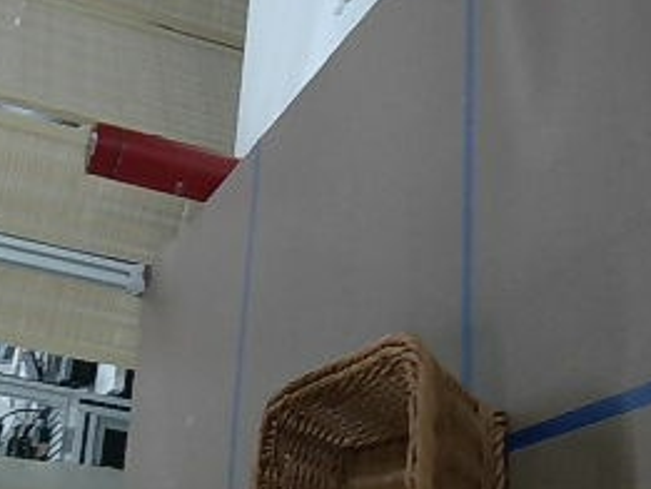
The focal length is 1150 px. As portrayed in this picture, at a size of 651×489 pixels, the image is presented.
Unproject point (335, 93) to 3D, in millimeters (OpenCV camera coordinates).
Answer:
(7, -126, 986)

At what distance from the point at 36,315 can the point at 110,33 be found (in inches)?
22.69

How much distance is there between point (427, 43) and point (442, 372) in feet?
1.047

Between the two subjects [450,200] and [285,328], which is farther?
[285,328]

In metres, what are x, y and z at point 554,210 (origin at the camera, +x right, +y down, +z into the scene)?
(0.122, -0.017, 0.632)

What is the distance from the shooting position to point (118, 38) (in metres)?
2.191

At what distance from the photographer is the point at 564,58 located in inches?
25.99

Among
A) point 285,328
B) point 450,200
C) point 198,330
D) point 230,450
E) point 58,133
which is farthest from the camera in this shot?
point 58,133

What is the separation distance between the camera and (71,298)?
1.978m

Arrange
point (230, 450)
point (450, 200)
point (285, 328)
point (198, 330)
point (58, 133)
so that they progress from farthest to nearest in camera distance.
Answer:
point (58, 133)
point (198, 330)
point (230, 450)
point (285, 328)
point (450, 200)

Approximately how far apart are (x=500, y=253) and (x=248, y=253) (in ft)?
1.567

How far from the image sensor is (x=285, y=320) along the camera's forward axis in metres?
0.974

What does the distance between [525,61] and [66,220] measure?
133.8cm

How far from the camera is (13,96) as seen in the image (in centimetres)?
200.4

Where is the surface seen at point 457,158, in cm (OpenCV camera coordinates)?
(8.3, -5.4, 75.0)

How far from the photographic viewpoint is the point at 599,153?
1.995 feet

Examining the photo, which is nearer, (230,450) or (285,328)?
(285,328)

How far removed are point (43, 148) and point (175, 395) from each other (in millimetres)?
812

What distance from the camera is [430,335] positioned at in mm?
731

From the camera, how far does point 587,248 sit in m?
0.597

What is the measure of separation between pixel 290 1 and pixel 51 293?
2.445ft

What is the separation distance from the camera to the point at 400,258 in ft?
2.606
